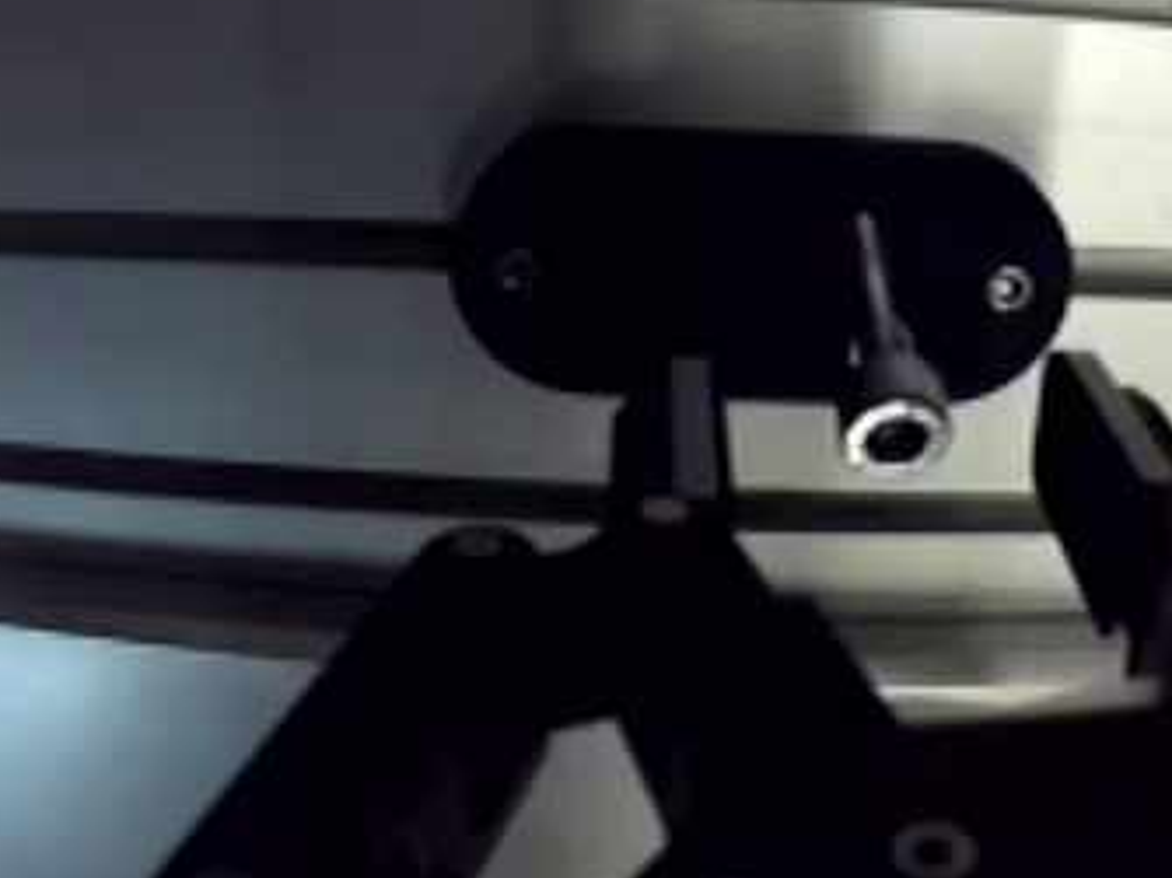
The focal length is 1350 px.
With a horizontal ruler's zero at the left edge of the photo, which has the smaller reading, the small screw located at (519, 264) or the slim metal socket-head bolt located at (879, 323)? the small screw
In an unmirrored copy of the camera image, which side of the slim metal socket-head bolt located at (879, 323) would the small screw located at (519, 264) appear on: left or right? left
